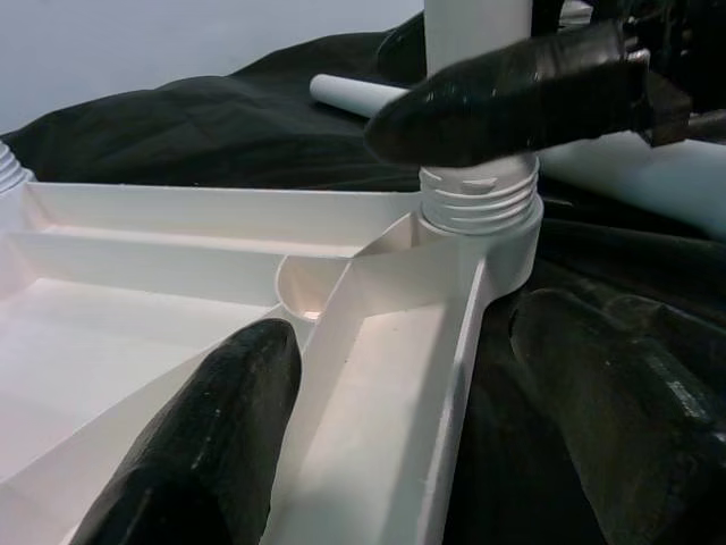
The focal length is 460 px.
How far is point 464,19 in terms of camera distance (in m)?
0.14

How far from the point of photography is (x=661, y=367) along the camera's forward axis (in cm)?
6.7

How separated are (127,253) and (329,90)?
213 millimetres

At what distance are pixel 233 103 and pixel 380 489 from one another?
0.36m

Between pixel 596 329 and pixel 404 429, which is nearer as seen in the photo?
pixel 596 329

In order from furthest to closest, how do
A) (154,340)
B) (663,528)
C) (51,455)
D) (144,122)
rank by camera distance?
1. (144,122)
2. (154,340)
3. (51,455)
4. (663,528)

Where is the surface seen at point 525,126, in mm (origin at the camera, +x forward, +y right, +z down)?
(115, 39, -36)

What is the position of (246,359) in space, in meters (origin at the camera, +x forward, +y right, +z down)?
(0.077, -0.020, 0.015)

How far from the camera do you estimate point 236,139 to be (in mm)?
354

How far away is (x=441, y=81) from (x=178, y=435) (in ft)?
0.33

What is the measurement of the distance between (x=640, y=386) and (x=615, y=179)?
0.19m

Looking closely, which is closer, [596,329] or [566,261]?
[596,329]

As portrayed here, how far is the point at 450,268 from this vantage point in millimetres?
191

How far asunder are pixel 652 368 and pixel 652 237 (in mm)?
164

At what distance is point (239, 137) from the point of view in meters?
0.35

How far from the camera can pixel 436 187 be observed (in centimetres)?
17.7

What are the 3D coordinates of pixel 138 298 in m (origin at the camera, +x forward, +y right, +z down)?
(0.234, -0.117, 0.014)

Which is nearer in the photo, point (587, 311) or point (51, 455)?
point (587, 311)

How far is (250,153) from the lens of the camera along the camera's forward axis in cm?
33.4

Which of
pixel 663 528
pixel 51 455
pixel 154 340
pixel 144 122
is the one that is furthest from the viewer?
pixel 144 122

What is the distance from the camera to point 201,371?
7.5 centimetres

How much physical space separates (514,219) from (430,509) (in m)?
0.11

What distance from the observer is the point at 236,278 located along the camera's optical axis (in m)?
0.21
